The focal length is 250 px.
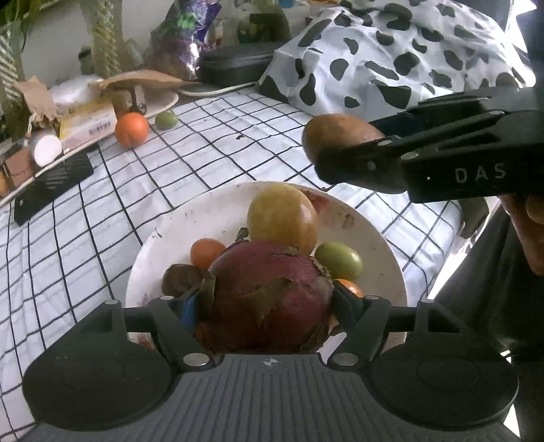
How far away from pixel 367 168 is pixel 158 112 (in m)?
0.376

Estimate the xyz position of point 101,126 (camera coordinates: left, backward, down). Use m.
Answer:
(0.278, -0.328, -0.165)

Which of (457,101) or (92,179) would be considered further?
(92,179)

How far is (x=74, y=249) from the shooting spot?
0.207m

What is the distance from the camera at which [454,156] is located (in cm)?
6.7

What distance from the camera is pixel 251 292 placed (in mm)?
107

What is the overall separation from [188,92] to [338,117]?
1.226ft

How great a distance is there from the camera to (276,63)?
0.405 m

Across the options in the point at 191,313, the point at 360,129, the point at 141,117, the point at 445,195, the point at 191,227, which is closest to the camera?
the point at 445,195

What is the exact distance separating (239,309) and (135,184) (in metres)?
0.237

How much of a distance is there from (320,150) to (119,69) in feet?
1.645

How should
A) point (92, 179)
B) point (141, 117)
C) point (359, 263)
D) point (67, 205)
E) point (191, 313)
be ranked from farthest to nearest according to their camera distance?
point (141, 117) → point (92, 179) → point (67, 205) → point (359, 263) → point (191, 313)

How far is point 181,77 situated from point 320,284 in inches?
18.66

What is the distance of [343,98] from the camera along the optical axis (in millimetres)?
370

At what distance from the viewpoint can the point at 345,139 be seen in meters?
0.135

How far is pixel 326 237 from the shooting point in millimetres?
220

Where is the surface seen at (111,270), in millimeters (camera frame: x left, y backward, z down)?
(145, -197, 41)

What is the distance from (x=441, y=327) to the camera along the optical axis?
7.2cm

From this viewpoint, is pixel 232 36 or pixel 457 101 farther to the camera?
pixel 232 36

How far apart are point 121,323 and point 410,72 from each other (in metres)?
0.595

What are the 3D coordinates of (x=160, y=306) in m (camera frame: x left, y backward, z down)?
(0.043, -0.091, 0.032)

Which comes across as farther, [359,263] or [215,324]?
[359,263]

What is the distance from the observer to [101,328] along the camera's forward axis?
0.237 ft
